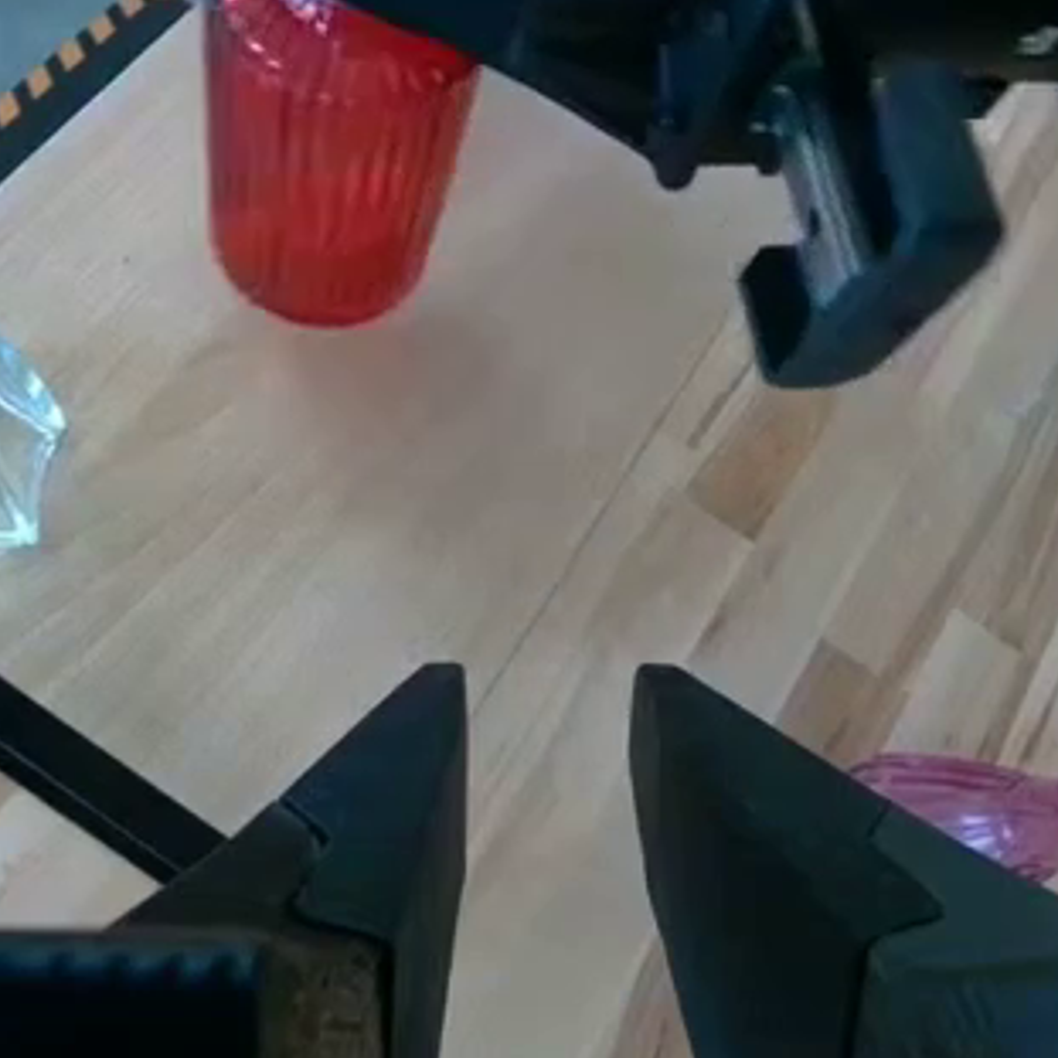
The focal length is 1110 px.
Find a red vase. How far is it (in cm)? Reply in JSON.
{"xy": [338, 93], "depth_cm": 21.9}
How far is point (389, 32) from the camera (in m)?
0.212
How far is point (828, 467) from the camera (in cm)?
50.0
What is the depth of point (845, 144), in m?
0.187
